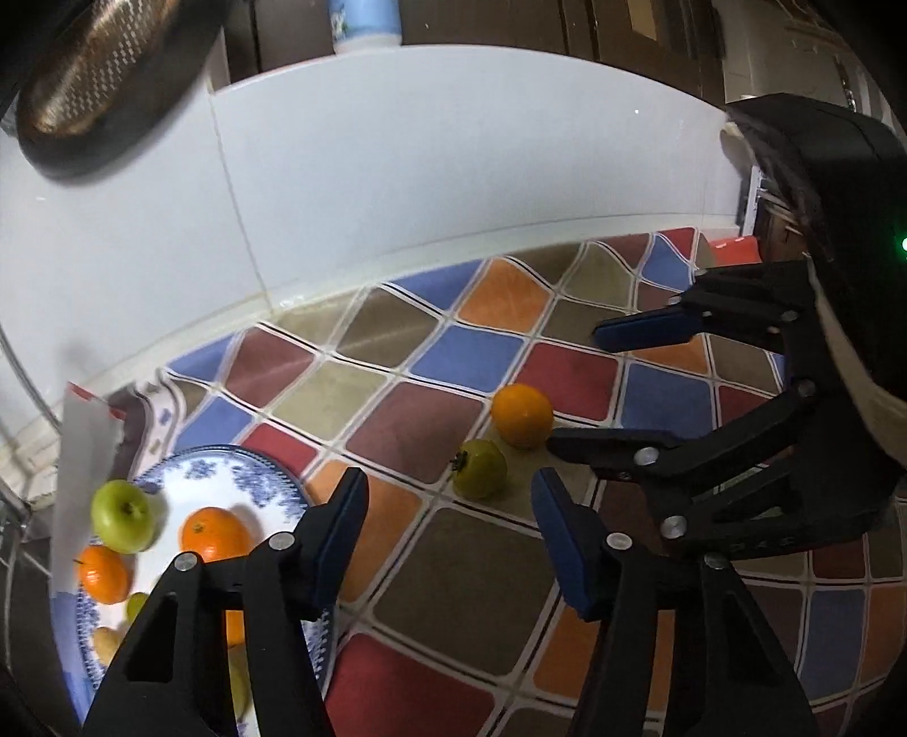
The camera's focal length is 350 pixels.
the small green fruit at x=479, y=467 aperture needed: 2.7 cm
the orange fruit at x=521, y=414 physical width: 3.4 cm
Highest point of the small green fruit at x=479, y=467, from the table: 2.4 cm
